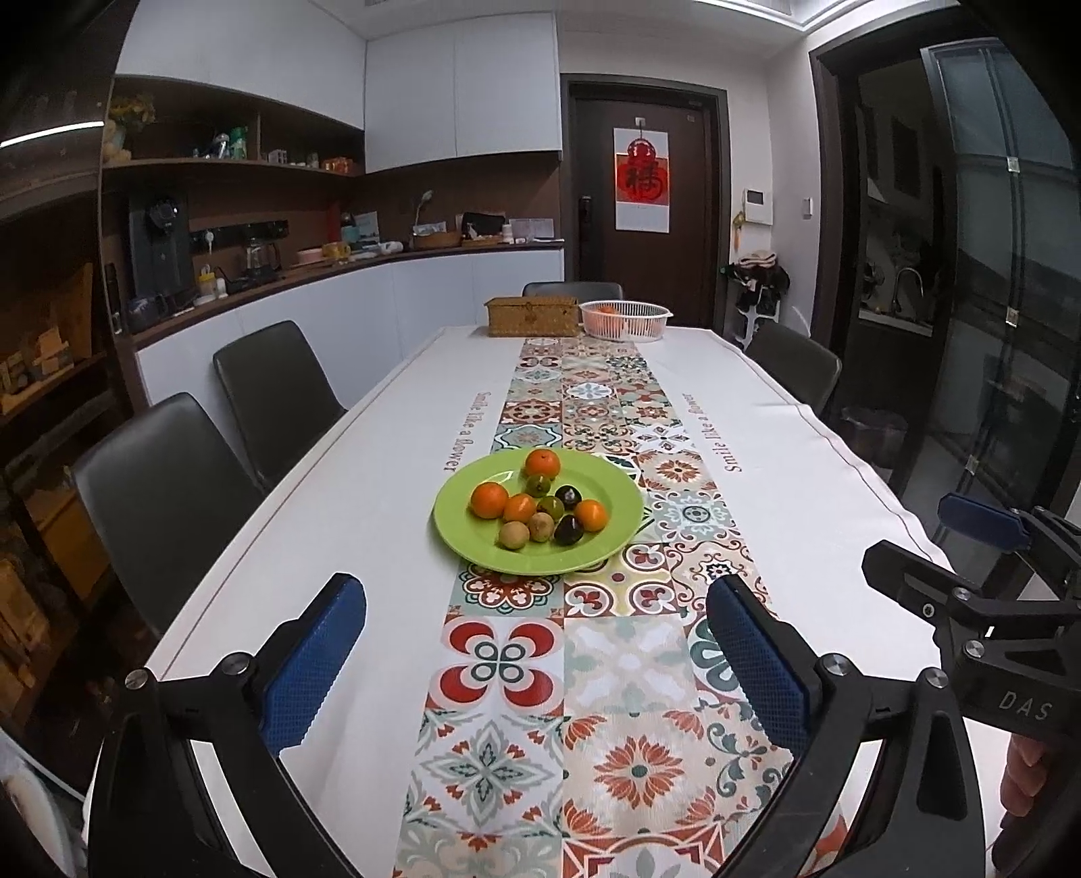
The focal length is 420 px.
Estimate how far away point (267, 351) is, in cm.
96.2
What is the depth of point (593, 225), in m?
2.183
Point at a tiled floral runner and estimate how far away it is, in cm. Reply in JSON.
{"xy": [591, 733], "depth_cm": 23.5}
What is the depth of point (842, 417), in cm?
176.0
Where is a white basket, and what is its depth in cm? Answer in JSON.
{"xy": [636, 321], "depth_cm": 102.8}
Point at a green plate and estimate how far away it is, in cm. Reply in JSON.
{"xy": [594, 477], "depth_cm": 48.3}
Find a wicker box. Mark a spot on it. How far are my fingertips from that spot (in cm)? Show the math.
Where the fingertips would meet: pixel (535, 567), depth ≈ 13.1 cm
Wicker box: pixel (512, 315), depth ≈ 110.9 cm
Forward = object depth - fingertip depth = 110.9 - 13.1 = 97.8 cm
Right of the fingertips ≈ -6.5 cm
Down from the fingertips ≈ -43.4 cm
Distance = √(forward² + right² + down²) = √(97.8² + (-6.5)² + (-43.4)²) = 107.2 cm
